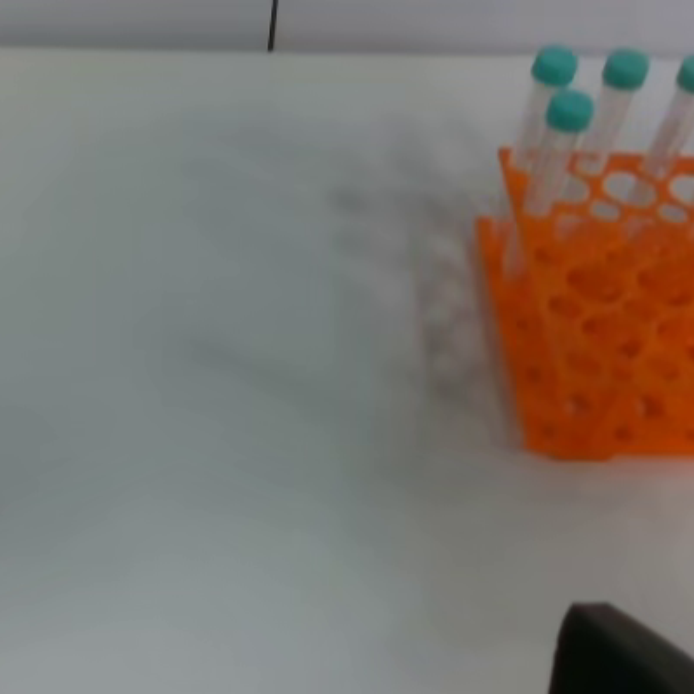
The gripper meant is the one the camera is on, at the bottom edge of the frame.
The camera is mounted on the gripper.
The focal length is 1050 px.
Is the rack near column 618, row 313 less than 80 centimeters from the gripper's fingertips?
Yep
